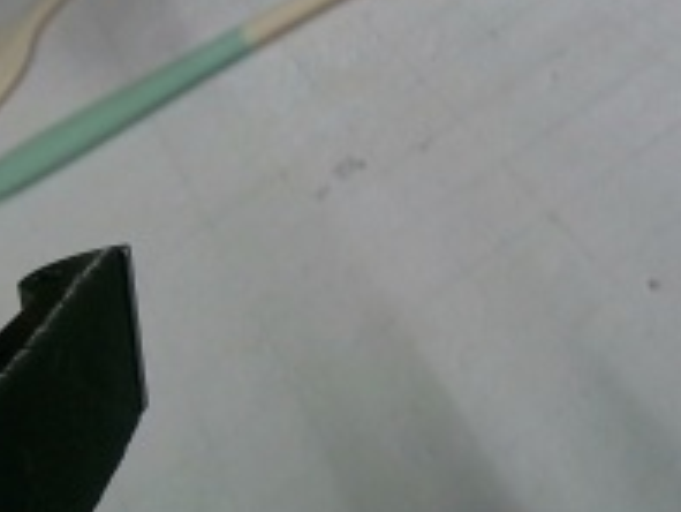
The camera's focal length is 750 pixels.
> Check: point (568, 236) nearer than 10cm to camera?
Nope
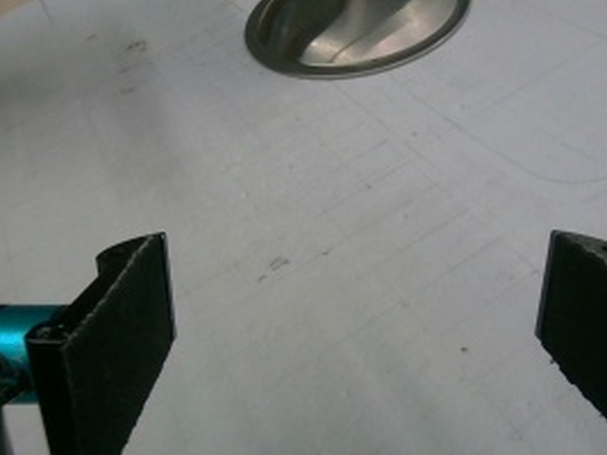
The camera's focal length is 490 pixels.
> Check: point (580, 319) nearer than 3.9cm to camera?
Nope
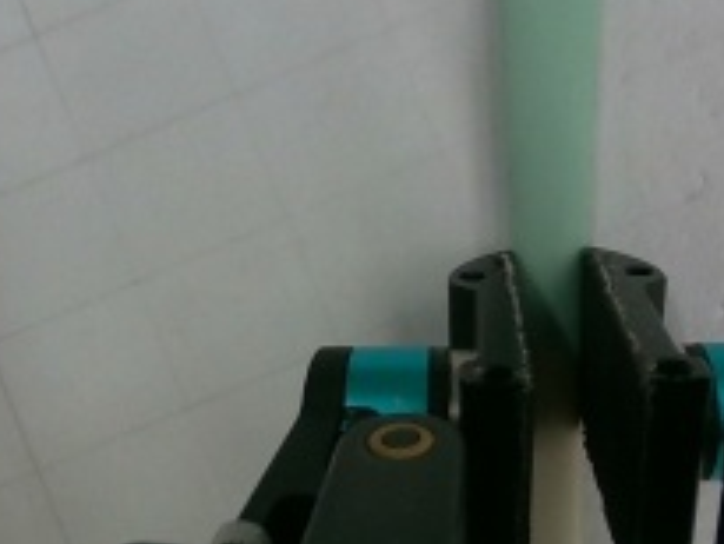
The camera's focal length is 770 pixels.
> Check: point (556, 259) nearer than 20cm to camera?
Yep
